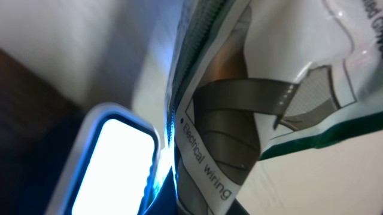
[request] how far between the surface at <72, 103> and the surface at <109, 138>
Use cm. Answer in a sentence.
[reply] It's about 8.5 centimetres.
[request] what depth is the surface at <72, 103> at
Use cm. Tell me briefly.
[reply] Depth: 19.7 centimetres.
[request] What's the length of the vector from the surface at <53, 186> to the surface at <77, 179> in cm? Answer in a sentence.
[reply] My estimate is 1.3 centimetres.
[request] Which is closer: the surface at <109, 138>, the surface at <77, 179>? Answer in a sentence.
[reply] The nearer one is the surface at <77, 179>.
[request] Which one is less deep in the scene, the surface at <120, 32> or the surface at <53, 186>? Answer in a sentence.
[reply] The surface at <53, 186> sits closer.
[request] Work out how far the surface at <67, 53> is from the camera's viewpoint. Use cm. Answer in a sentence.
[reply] That's 17.0 centimetres.
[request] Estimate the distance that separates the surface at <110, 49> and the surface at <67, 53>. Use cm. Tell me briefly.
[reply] Best guess: 3.9 centimetres.
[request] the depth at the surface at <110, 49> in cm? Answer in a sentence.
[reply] The camera is 16.7 centimetres from the surface at <110, 49>.
